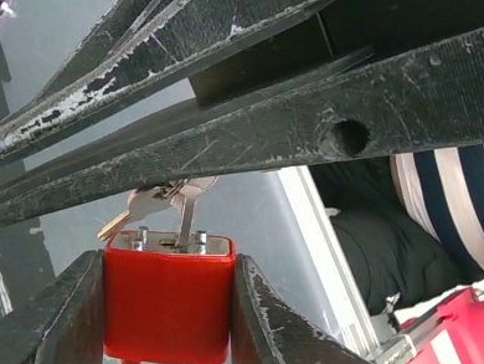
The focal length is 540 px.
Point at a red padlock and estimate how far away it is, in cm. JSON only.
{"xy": [188, 272], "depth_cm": 12.6}
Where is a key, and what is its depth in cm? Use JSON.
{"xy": [155, 199], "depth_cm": 13.1}
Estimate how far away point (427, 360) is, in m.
0.808
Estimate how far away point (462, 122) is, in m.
0.096
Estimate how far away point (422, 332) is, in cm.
80.5
